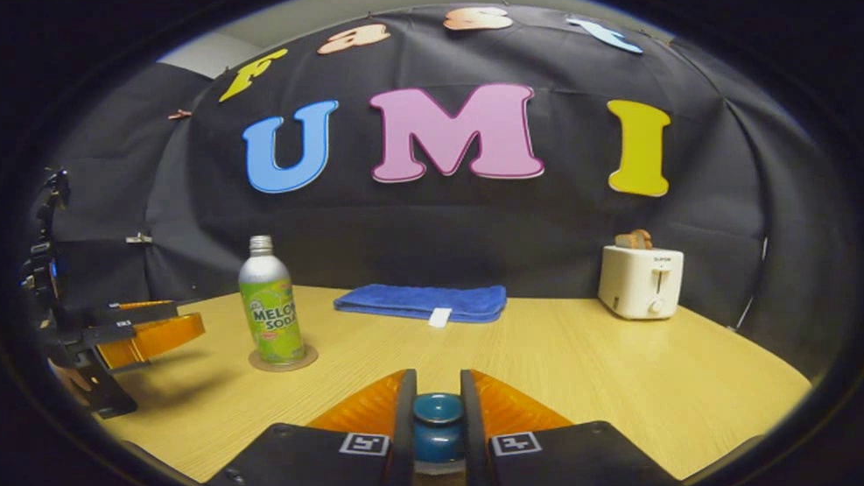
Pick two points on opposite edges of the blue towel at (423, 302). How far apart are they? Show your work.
Actual span ≈ 33.8 cm
Opposite edges: (334, 301), (504, 304)
Span in the image = √((504 − 334)² + (304 − 301)²) = 170 px
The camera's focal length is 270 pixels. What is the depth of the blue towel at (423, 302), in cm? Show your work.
Depth = focal length × actual span ÷ span in the image = 270 × 33.8 ÷ 170 = 53.7 cm
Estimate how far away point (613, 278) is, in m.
0.43
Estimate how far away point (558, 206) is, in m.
0.49
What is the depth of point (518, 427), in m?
0.08
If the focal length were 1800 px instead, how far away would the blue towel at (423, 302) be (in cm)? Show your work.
Depth = focal length × actual span ÷ span in the image = 1800 × 33.8 ÷ 170 = 357.9 cm
